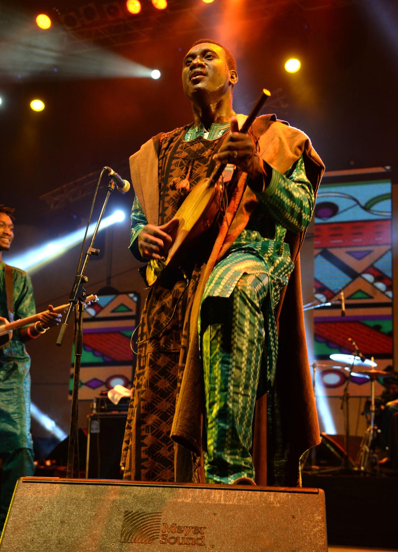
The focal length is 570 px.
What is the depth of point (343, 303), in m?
7.605
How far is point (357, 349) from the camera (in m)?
7.641
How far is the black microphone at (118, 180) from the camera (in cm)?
353.1
